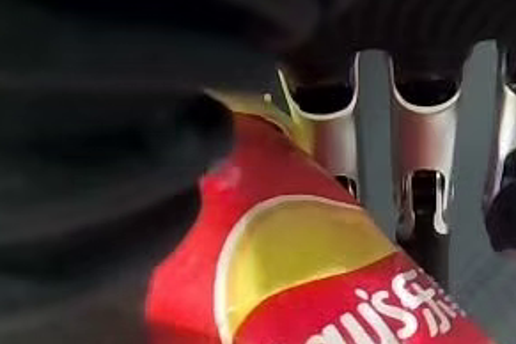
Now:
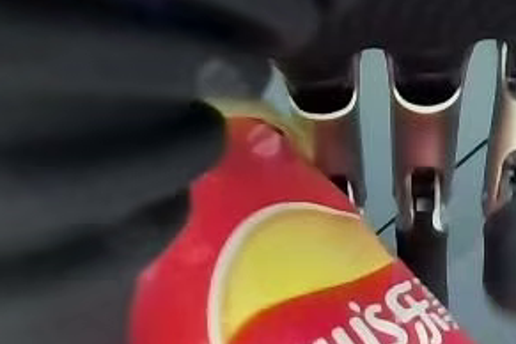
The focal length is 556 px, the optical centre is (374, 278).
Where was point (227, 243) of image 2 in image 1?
moved
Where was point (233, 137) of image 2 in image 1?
on the gripper
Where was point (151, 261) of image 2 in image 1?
on the gripper
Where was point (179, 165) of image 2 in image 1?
on the gripper
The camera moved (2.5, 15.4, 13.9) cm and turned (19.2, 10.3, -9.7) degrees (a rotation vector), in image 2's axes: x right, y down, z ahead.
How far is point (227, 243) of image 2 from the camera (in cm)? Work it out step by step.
Same point in image 1: it moved, so can't triangulate
Estimated depth: about 7.9 cm
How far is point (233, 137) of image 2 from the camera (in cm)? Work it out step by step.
Same point in image 1: it moves with the camera, so can't triangulate
Estimated depth: about 9.1 cm
